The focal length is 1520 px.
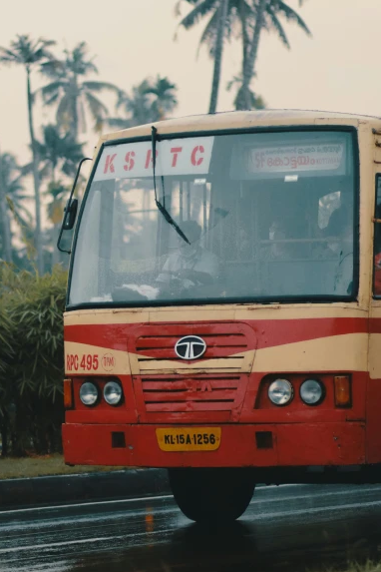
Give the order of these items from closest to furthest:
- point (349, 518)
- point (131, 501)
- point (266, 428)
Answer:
point (266, 428)
point (349, 518)
point (131, 501)

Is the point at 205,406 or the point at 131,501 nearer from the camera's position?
the point at 205,406

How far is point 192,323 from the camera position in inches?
387

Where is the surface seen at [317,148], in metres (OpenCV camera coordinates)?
(0.85, -0.92, 10.13)

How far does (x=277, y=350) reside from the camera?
31.5ft

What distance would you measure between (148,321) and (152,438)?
0.76 m

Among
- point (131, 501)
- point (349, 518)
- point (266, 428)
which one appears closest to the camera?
point (266, 428)

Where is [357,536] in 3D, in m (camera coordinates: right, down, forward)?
(1.16, 1.74, 10.60)

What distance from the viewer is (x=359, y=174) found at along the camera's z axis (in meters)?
9.95

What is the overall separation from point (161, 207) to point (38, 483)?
5073mm

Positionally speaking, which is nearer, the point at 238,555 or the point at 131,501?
the point at 238,555

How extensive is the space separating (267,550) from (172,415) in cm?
107

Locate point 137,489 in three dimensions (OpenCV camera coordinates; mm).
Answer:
(-537, 2048, 15372)

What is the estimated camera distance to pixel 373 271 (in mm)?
9840

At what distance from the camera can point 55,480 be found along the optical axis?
14775 millimetres

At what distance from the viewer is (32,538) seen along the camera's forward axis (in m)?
11.1

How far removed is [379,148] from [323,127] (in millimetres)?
400

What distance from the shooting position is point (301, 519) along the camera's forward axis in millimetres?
11883

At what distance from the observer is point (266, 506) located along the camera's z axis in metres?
13.3

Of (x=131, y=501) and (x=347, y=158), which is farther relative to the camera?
(x=131, y=501)

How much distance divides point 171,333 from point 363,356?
4.11ft

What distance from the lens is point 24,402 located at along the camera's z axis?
1788cm

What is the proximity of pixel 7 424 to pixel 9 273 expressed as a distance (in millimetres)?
2365
